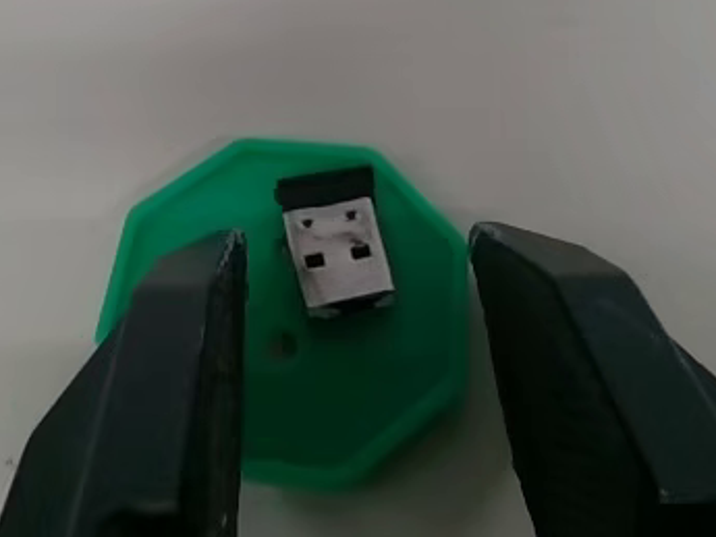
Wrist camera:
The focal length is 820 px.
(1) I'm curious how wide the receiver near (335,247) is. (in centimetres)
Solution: 1.2 cm.
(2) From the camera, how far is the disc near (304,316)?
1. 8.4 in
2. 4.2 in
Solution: 2. 4.2 in
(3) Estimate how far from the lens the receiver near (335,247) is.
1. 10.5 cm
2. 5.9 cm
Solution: 1. 10.5 cm
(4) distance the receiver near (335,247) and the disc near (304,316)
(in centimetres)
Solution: 1.0 cm.
